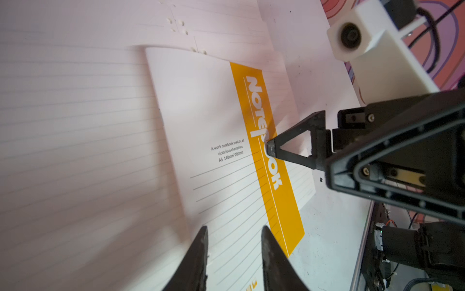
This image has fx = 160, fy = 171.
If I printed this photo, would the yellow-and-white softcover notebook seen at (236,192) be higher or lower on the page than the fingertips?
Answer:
higher
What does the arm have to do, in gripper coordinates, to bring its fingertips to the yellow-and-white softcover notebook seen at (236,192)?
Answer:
right 0.3 cm, down 2.3 cm and forward 5.9 cm
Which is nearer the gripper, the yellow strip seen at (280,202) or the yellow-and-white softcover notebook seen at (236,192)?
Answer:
yellow-and-white softcover notebook
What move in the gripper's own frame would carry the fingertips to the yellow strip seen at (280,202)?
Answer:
right 5.7 cm, down 6.2 cm and forward 8.4 cm
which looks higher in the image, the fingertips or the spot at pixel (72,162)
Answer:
the spot at pixel (72,162)
